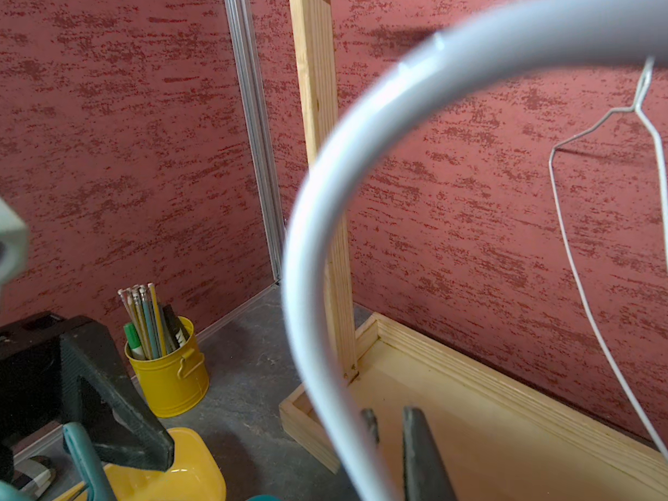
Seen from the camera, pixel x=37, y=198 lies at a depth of 23 inches.
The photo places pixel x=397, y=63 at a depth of 21 inches.
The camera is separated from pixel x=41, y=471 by 22 inches.
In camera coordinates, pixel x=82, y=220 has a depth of 25 inches.
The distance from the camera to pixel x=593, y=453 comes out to 19 inches.
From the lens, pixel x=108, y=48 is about 23 inches away.
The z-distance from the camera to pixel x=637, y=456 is 17 inches.
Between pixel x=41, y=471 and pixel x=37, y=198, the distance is 14 inches.
